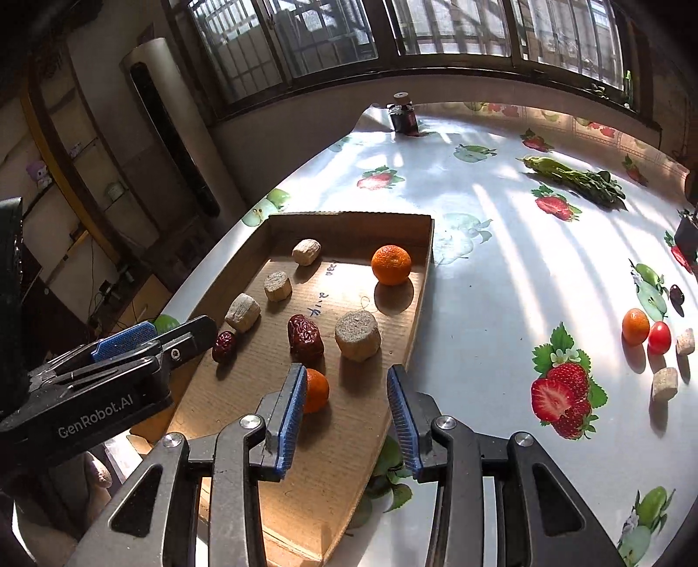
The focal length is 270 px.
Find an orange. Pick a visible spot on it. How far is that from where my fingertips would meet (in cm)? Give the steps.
Where the fingertips would meet: at (347, 375), depth ~ 12.9 cm
Orange: at (391, 262), depth ~ 22.2 cm
Ahead = object depth - fingertip depth = 22.2 - 12.9 = 9.3 cm
Right of the fingertips ~ 3.8 cm
Down from the fingertips ~ -6.9 cm
Distance = sqrt(ahead**2 + right**2 + down**2) = sqrt(9.3**2 + 3.8**2 + (-6.9)**2) = 12.2 cm
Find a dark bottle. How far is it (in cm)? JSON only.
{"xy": [401, 113], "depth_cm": 47.0}
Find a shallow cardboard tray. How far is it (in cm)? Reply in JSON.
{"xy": [306, 510], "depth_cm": 13.9}
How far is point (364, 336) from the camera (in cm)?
18.1
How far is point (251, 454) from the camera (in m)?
0.066
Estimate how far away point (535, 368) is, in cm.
15.9
